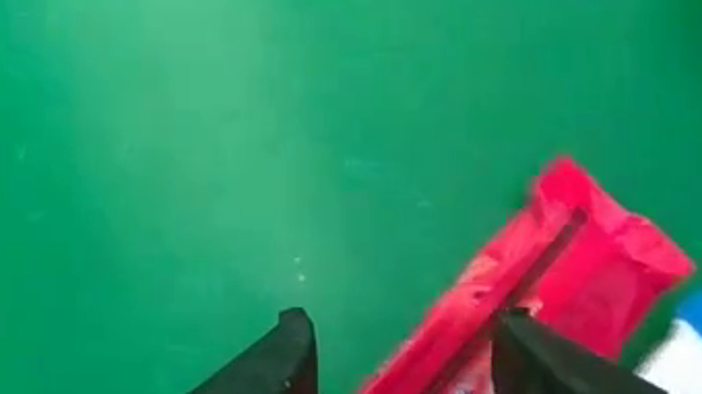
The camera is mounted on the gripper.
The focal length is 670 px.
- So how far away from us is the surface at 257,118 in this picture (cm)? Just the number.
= 14.8
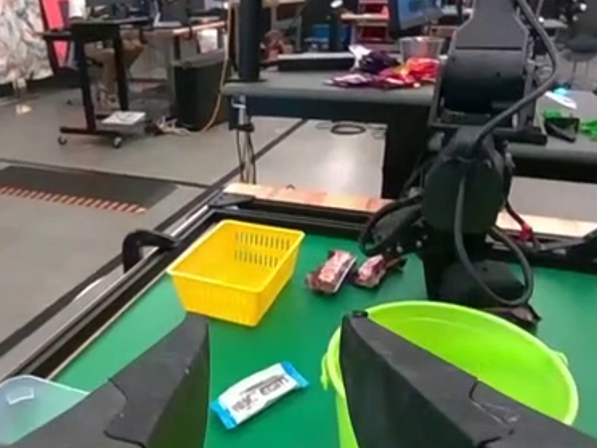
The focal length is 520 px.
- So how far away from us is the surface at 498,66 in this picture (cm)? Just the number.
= 46.5
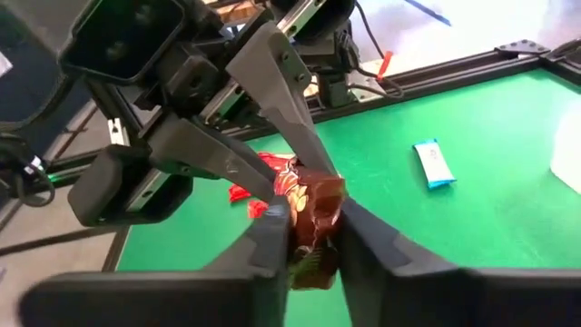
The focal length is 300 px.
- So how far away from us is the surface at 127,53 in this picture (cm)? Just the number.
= 12.8
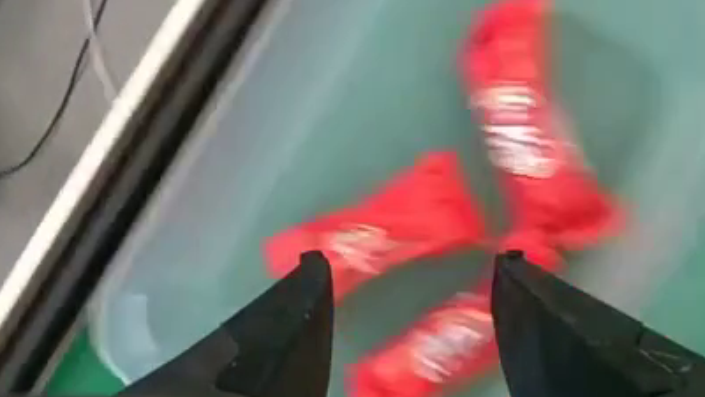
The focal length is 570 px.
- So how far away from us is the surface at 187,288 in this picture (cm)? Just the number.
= 21.2
